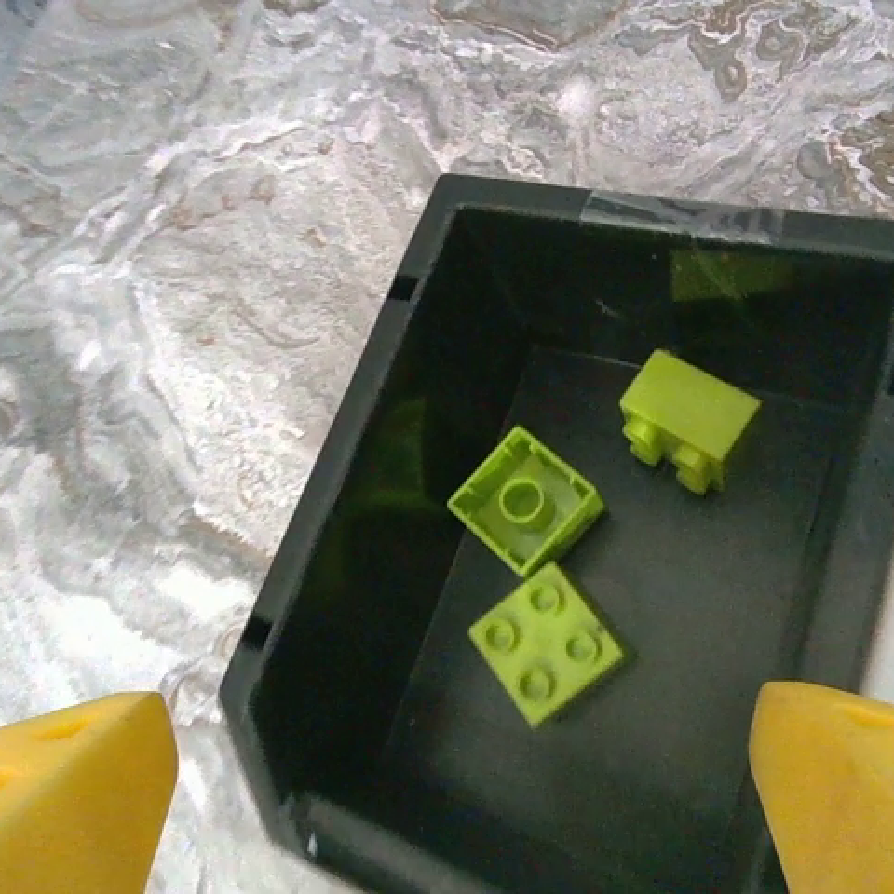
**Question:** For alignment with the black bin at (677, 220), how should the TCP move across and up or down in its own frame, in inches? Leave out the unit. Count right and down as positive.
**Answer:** [1.9, -1.9]

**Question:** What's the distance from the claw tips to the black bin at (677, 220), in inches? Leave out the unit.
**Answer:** 4.7

